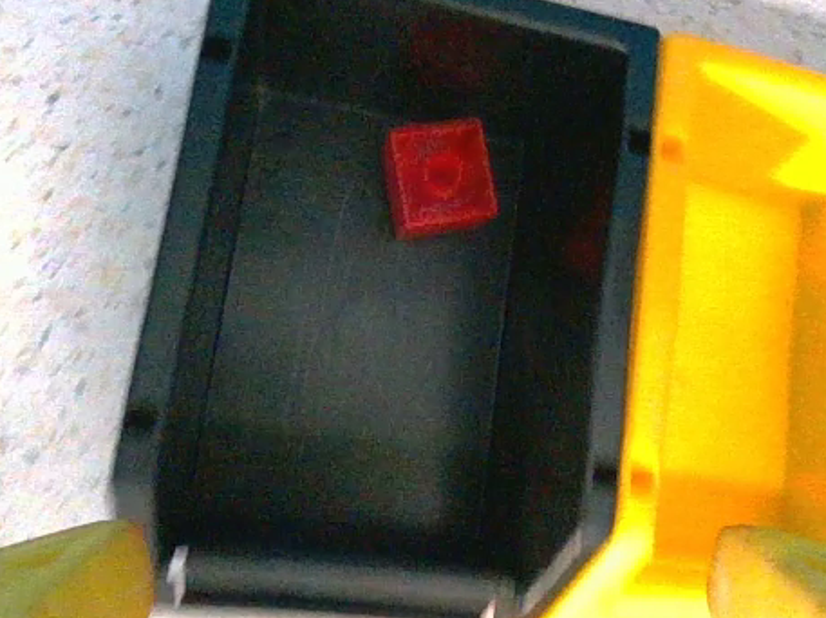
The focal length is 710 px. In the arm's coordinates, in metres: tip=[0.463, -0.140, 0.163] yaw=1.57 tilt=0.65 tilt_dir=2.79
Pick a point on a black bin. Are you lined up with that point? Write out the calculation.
Black bin: at (183, 326)
Going straight down, the gripper lands at: (320, 463)
Error right in the picture: about -0.039 m
Error up in the picture: about 0.038 m
Picture right, in the arm's axes = (cos(yaw), sin(yaw)) = (cos(1.57), sin(1.57)) = (0.001, 1.000)
Picture up, in the arm's axes = (-sin(yaw), cos(yaw)) = (-1.000, 0.001)
Move = error right * picture right + error up * picture up = -0.039 * (0.001, 1.000) + 0.038 * (-1.000, 0.001) = (-0.038, -0.039) m
New position = tip + move = (0.463, -0.140) + (-0.038, -0.039) = (0.425, -0.179) m
Distance to move = sqrt((-0.038)^2 + (-0.039)^2) = 0.054 m
Lined up (within 0.02 m)? 0.054 >= 0.02, so no
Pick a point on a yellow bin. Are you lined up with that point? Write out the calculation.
Yellow bin: at (816, 326)
Going straight down, the gripper lands at: (320, 463)
Error right in the picture: about 0.186 m
Error up in the picture: about 0.049 m
Picture right, in the arm's axes = (cos(yaw), sin(yaw)) = (cos(1.57), sin(1.57)) = (0.001, 1.000)
Picture up, in the arm's axes = (-sin(yaw), cos(yaw)) = (-1.000, 0.001)
Move = error right * picture right + error up * picture up = 0.186 * (0.001, 1.000) + 0.049 * (-1.000, 0.001) = (-0.049, 0.186) m
New position = tip + move = (0.463, -0.140) + (-0.049, 0.186) = (0.414, 0.046) m
Distance to move = sqrt((-0.049)^2 + 0.186^2) = 0.192 m
Lined up (within 0.02 m)? 0.192 >= 0.02, so no
